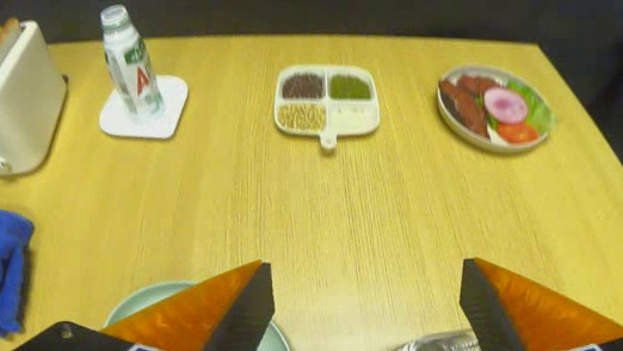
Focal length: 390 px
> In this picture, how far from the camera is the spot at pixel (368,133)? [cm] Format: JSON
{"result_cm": 58.0}
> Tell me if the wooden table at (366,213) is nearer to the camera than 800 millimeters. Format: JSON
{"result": true}
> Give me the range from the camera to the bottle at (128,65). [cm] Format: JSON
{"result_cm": 43.9}
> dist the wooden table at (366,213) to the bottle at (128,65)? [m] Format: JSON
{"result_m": 0.368}
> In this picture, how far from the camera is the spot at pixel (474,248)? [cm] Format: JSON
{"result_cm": 44.8}
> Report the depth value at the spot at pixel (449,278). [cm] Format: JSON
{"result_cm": 42.1}
